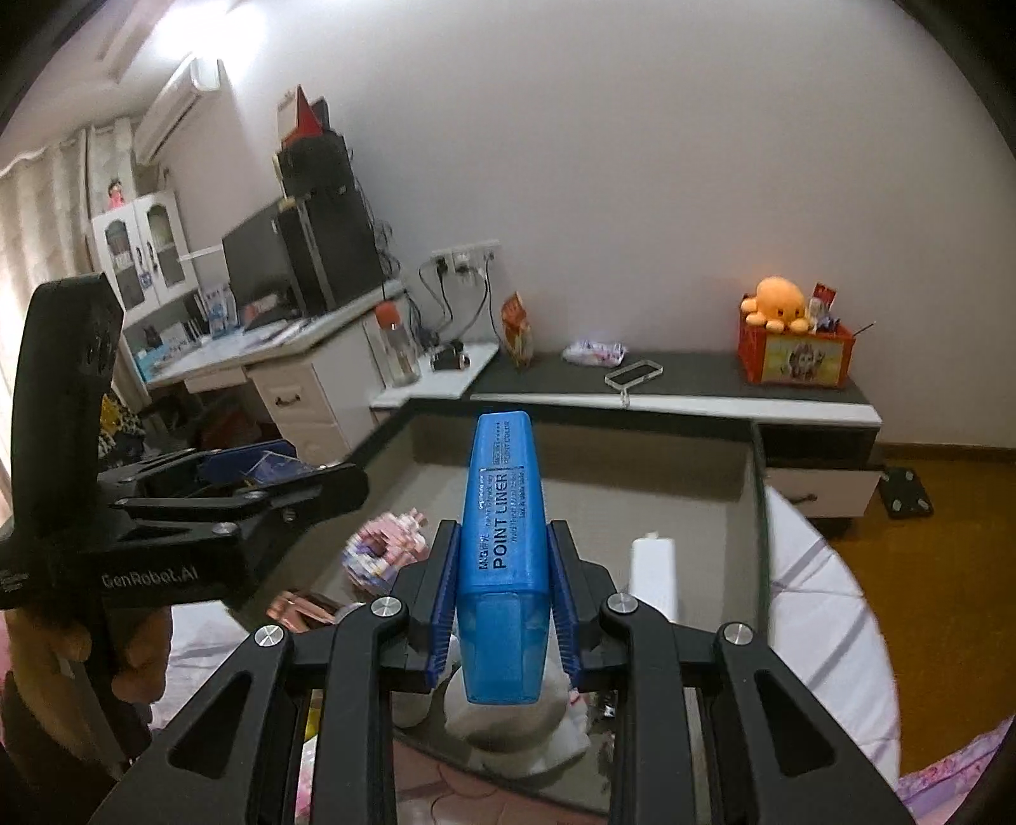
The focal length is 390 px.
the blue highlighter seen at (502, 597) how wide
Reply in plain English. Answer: The breadth of the blue highlighter seen at (502, 597) is about 24 mm.
